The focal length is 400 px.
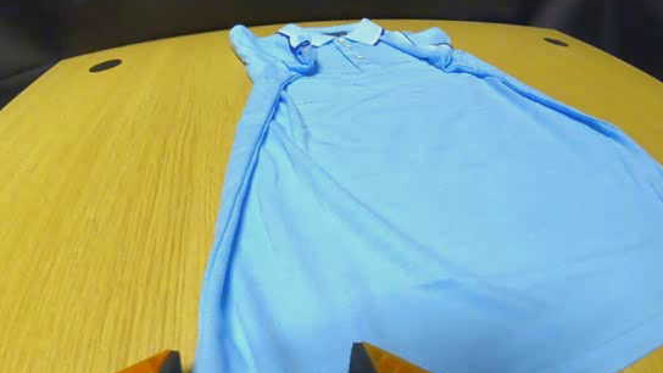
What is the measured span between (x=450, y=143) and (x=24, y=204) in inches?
12.49

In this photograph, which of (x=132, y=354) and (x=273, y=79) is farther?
(x=273, y=79)

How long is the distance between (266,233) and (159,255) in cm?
5.9

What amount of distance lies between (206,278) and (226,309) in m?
0.021

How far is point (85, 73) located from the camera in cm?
45.9

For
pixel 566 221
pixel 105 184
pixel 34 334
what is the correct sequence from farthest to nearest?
pixel 105 184 > pixel 566 221 > pixel 34 334

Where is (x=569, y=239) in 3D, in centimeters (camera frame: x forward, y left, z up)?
(19.8, -14.3, -3.3)

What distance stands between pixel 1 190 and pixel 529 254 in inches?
14.64

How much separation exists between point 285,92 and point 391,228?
0.202 meters

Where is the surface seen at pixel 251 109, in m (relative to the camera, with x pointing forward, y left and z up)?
(0.310, 0.064, 0.073)

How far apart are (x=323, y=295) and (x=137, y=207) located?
0.131 meters

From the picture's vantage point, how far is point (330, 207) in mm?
217

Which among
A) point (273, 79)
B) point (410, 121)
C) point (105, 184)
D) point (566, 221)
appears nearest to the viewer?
point (566, 221)

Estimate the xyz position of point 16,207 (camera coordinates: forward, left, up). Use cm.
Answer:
(21.1, 22.3, -1.6)

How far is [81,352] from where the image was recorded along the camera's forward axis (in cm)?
13.1

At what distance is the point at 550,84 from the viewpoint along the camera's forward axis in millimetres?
419

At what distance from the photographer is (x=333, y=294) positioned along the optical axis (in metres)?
0.169

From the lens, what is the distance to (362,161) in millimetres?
258

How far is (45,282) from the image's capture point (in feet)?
0.528

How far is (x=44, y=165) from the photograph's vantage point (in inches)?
10.13

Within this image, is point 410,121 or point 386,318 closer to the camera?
point 386,318

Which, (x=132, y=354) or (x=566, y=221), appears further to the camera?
(x=566, y=221)

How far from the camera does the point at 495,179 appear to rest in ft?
0.802
